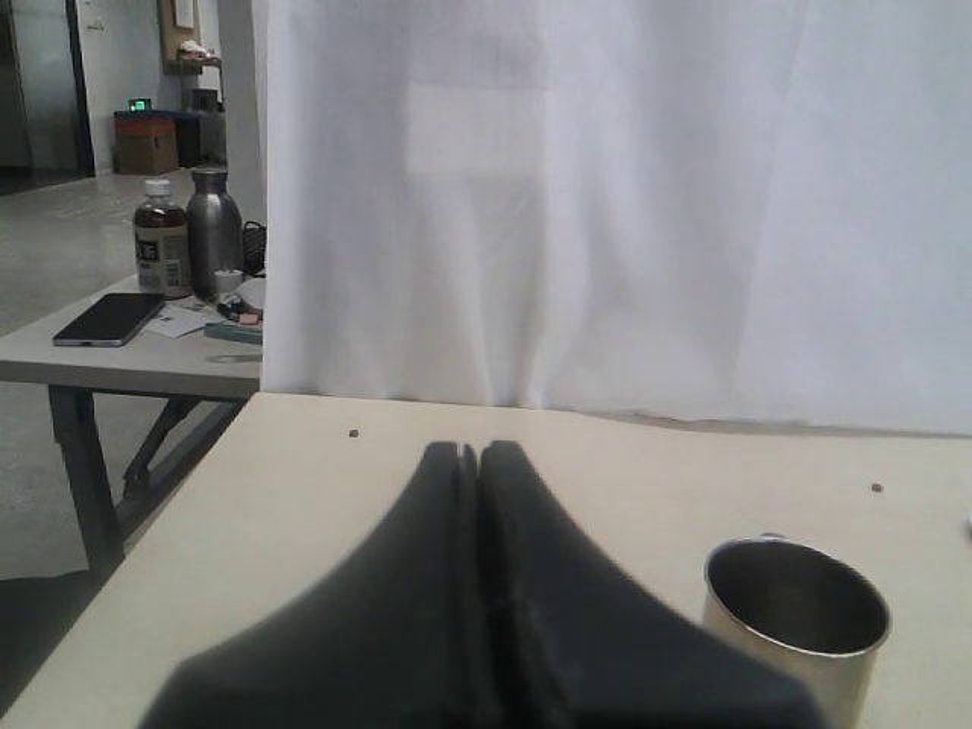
> In a left-right flipped copy of this picture, which side would the dark phone be on relative to the mug, right or left?
right
> If a detector's box for the brown bottle near (x=160, y=219) landed squarely on the mug, is the box displaced to the right or left of where it belongs?
right
> Would a stick that only spans the distance from the camera to the brown bottle near (x=160, y=219) be long enough to touch the mug from the camera?
yes
